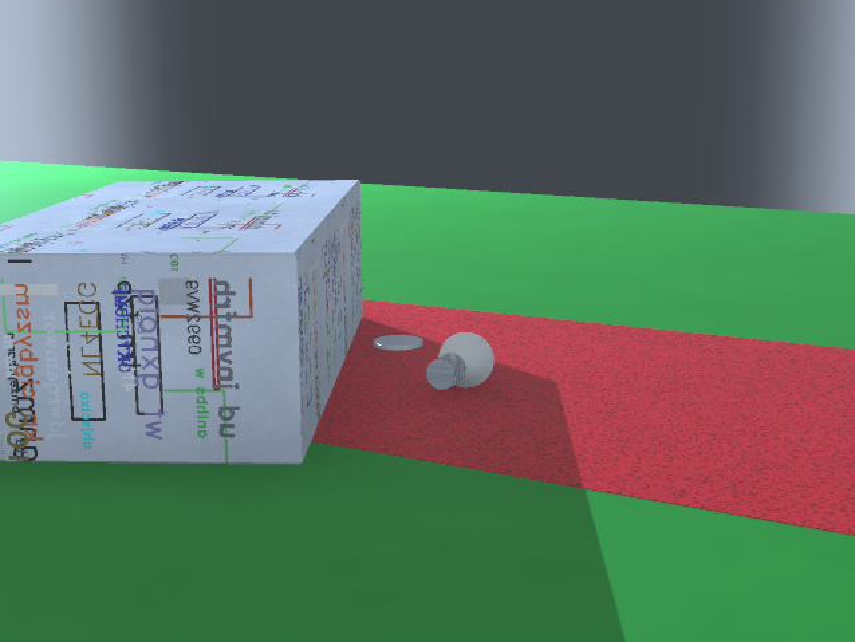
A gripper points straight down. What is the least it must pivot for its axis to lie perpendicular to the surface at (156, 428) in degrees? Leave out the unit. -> 90
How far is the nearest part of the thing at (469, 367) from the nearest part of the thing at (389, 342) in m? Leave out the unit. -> 0.06
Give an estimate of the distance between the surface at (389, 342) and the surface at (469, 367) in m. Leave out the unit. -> 0.09
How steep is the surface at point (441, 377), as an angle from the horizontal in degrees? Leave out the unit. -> 90
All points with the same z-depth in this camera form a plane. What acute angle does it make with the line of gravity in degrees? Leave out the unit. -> 12
